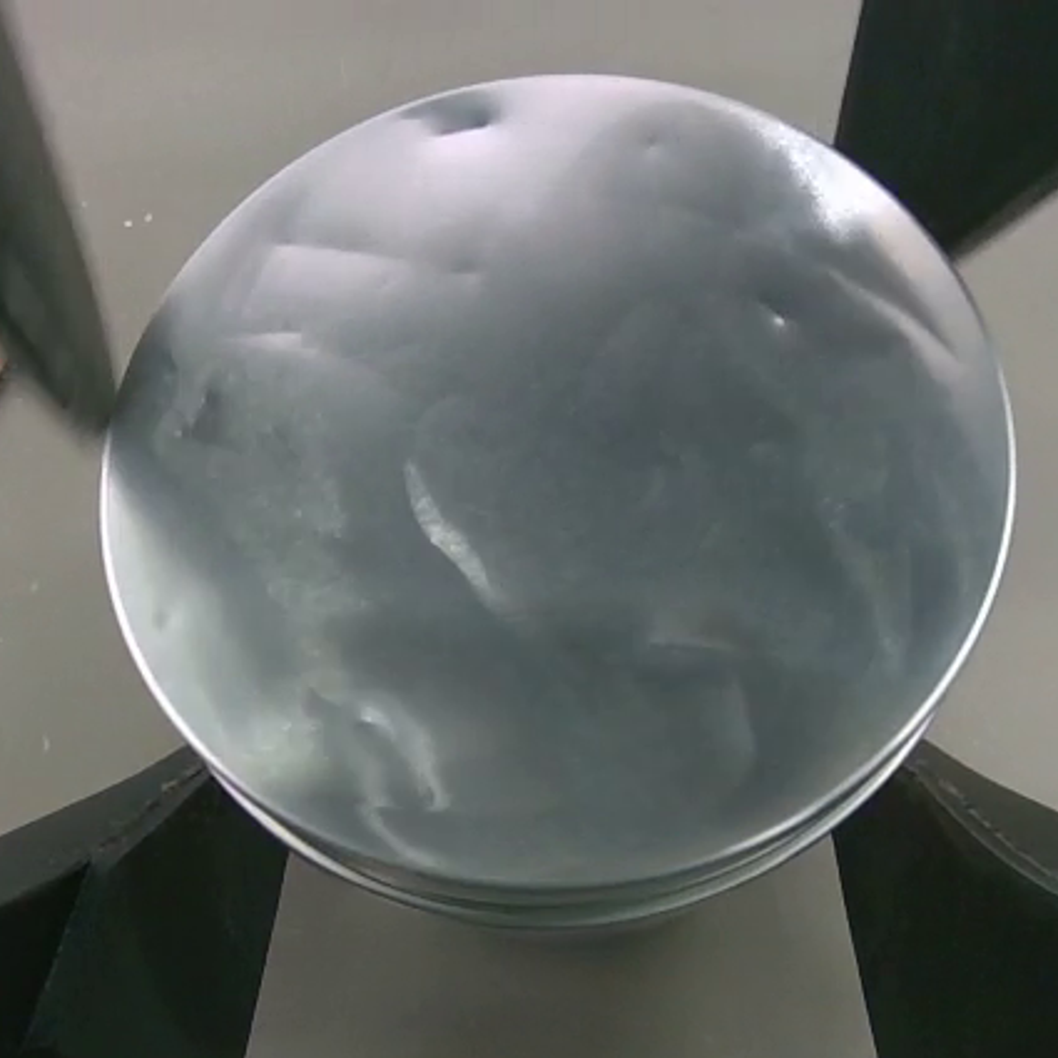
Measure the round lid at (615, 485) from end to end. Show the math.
Physical span ≈ 7.8 cm
Edge pixels: (105, 485), (1011, 485)
Span in the image = 1011 − 105 = 906 px
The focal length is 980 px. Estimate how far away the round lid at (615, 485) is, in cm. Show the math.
Distance from the camera = focal length × physical span ÷ span in the image = 980 × 7.8 ÷ 906 = 8.4 cm
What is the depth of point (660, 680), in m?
0.077
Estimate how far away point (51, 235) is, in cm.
7.7
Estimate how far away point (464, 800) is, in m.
0.075
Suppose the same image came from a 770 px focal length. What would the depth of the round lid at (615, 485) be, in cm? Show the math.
Distance from the camera = focal length × physical span ÷ span in the image = 770 × 7.8 ÷ 906 = 6.6 cm
